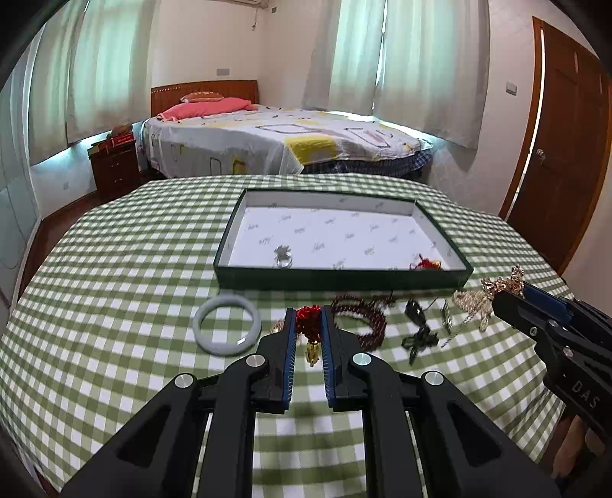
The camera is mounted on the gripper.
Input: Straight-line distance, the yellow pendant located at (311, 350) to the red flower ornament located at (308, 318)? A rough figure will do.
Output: About 2 cm
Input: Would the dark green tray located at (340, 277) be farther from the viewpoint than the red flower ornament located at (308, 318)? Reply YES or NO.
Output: YES
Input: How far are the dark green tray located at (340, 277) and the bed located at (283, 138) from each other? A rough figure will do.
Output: About 56 cm
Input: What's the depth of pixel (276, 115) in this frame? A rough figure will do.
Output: About 136 cm
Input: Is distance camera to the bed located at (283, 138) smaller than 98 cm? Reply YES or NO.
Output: YES
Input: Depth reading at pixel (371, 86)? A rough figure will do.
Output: About 152 cm
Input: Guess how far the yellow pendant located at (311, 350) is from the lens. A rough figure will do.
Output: About 12 cm
